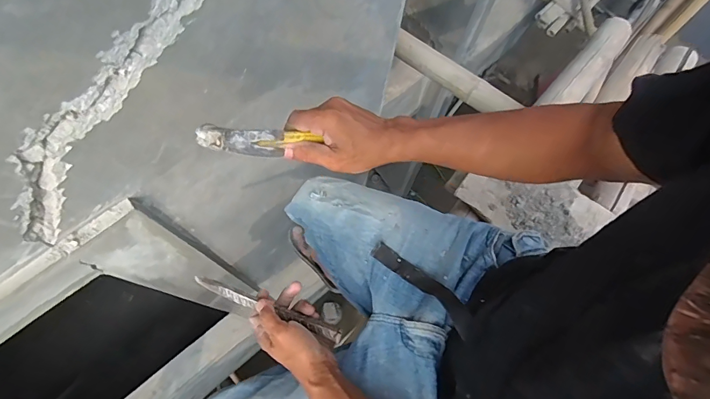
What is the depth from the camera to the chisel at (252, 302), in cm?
53.2
